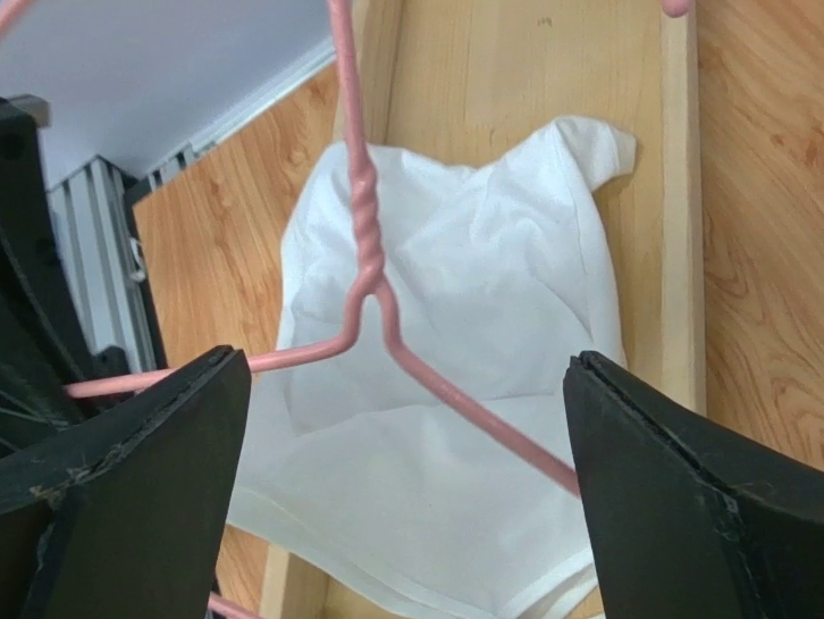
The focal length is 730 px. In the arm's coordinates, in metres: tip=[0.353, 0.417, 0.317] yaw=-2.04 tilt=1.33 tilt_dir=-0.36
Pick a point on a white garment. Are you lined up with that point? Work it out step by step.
White garment: pixel (380, 487)
Going straight down, the gripper lands at: (628, 515)
Error right in the picture: about -0.135 m
Error up in the picture: about 0.019 m
Picture right, in the arm's axes = (cos(yaw), sin(yaw)) = (cos(-2.04), sin(-2.04)) = (-0.452, -0.892)
Picture up, in the arm's axes = (-sin(yaw), cos(yaw)) = (0.892, -0.452)
Move = error right * picture right + error up * picture up = -0.135 * (-0.452, -0.892) + 0.019 * (0.892, -0.452) = (0.078, 0.112) m
New position = tip + move = (0.353, 0.417) + (0.078, 0.112) = (0.431, 0.529) m
Distance to move = sqrt(0.078^2 + 0.112^2) = 0.136 m
Lined up (within 0.02 m)? 0.136 >= 0.02, so no
